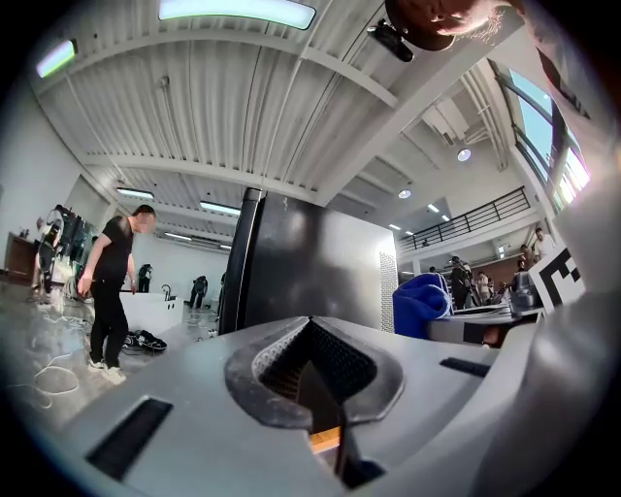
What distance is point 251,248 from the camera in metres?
0.228

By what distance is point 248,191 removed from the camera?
0.253 metres

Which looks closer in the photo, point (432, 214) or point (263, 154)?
point (263, 154)

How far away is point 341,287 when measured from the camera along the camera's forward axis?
271mm

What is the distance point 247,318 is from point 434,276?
25.6cm

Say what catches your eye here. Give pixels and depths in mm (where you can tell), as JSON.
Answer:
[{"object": "fridge", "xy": [300, 268], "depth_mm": 249}, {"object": "cloth", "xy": [422, 302], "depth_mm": 130}, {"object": "person", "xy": [113, 281]}]

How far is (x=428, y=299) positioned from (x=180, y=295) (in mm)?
5481

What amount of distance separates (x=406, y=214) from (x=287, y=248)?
498.1 cm

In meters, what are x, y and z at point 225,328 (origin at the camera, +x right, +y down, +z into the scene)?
(-0.122, 0.121, 0.182)

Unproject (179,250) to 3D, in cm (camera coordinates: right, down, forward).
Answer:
(-402.5, 15.3, 371.8)

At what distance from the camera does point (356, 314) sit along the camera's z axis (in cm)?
26.9

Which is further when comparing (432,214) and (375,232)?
(432,214)

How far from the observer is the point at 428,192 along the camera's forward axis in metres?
3.379

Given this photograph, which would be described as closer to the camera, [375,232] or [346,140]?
[375,232]

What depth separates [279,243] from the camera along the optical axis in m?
0.247

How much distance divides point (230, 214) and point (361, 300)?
4094 millimetres

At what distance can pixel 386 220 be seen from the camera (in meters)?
4.528

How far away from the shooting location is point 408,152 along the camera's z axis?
2402mm
